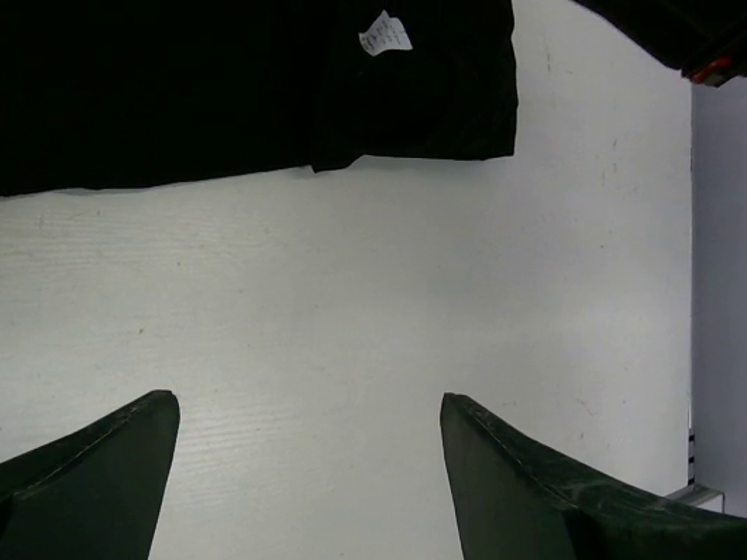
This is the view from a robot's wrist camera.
The distance from the gripper fingertips to the black fabric located at (16,98) is what?
Answer:
24.0 cm
